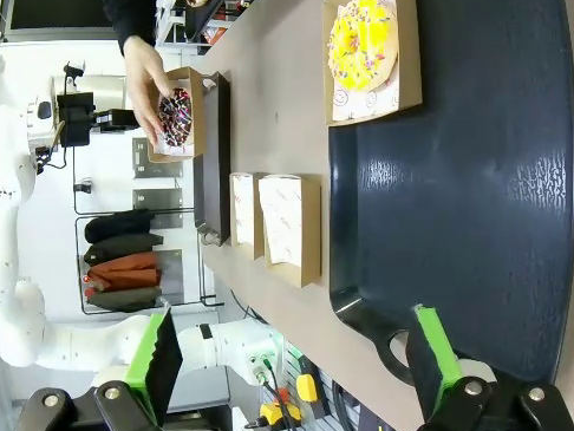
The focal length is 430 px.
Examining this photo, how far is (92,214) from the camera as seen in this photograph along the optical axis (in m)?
4.170

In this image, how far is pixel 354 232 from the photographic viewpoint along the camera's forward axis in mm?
462

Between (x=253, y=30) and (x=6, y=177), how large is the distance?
50.9cm

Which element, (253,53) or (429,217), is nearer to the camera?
(429,217)

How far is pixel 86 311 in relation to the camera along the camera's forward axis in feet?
13.748

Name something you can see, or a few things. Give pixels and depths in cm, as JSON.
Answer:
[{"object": "dark purple sprinkled donut", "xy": [174, 117], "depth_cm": 63.6}, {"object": "black tray", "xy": [471, 204], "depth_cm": 31.1}, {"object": "yellow donut", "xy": [364, 43], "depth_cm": 36.4}]

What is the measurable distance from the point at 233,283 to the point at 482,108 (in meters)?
0.735

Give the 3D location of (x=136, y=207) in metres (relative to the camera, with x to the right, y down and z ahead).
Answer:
(-1.590, -0.081, 4.336)

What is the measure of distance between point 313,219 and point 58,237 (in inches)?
168.45

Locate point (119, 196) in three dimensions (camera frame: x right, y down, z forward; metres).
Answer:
(-1.755, -0.191, 4.266)

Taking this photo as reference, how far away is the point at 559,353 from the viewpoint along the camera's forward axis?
224mm

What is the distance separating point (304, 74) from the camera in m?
0.570

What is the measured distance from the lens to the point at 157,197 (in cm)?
438.5

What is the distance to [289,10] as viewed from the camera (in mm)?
599

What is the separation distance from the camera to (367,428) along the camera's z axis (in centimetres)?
71.1

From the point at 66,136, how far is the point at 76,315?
13.748 feet

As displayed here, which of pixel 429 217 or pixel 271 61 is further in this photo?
pixel 271 61

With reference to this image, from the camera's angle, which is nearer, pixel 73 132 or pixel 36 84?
pixel 73 132
